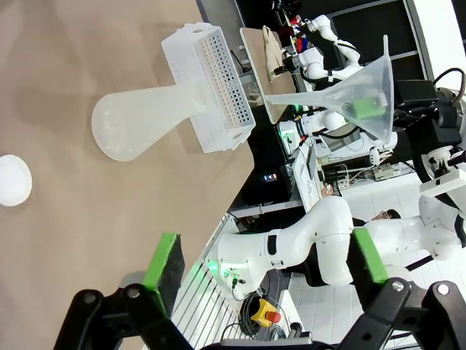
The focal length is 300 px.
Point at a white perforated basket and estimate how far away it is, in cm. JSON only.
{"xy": [207, 51], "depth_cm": 77.8}
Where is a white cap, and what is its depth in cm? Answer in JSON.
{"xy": [15, 177], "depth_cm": 23.9}
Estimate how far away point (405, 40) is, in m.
3.830
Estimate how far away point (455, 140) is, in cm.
35.7
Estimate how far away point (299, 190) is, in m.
1.874
